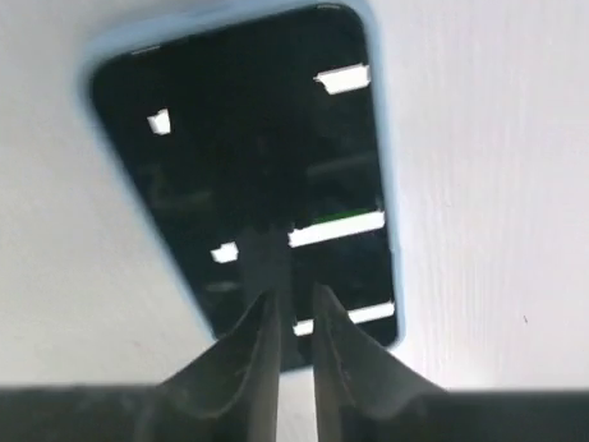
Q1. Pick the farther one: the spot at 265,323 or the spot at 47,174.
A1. spot at 47,174

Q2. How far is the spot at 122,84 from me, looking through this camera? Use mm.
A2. 125

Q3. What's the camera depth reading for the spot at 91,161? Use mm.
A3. 144

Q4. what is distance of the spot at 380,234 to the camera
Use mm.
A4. 168

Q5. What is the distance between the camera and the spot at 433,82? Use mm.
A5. 141

